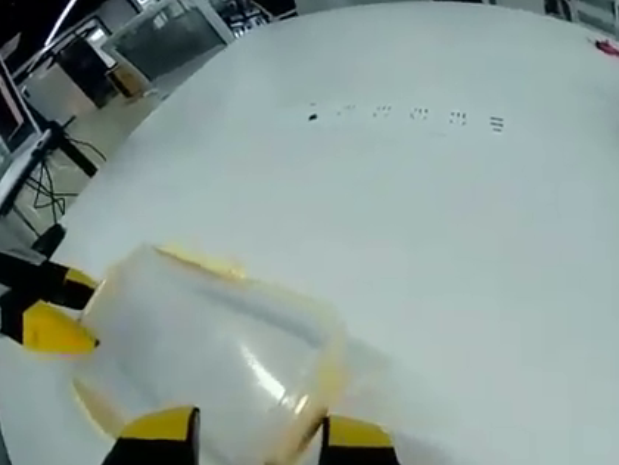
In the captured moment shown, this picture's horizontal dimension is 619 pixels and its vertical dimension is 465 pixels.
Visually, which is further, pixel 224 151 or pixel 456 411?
pixel 224 151

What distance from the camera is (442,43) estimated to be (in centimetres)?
40.1

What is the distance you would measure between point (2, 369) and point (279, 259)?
521 mm

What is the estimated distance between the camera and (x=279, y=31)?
0.715m

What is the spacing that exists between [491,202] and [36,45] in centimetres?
630.2

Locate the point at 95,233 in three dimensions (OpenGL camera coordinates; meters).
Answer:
(-0.319, 0.004, -0.386)

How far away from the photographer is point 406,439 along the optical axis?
0.459 ft

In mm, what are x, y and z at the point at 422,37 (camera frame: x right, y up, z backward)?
(209, 332, -432)

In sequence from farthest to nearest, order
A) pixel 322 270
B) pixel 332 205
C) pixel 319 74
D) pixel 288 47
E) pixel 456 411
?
pixel 288 47
pixel 319 74
pixel 332 205
pixel 322 270
pixel 456 411

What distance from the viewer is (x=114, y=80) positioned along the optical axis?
380.6cm

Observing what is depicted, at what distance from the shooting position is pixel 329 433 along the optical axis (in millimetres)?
88

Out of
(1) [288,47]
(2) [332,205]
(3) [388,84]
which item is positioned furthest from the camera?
(1) [288,47]

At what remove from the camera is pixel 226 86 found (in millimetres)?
547

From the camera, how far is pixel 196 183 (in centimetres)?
35.6

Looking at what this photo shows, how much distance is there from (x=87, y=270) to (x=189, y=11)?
0.995 m

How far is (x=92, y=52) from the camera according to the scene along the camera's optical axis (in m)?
3.469

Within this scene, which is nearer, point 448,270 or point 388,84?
point 448,270

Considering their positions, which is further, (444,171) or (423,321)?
(444,171)

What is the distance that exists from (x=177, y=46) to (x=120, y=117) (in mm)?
2903

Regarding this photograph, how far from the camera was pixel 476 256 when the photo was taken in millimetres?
194

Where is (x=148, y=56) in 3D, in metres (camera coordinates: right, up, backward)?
(-0.591, 0.720, -0.963)

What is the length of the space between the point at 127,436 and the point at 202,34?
48.71 inches

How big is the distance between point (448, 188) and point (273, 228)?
15.3 cm
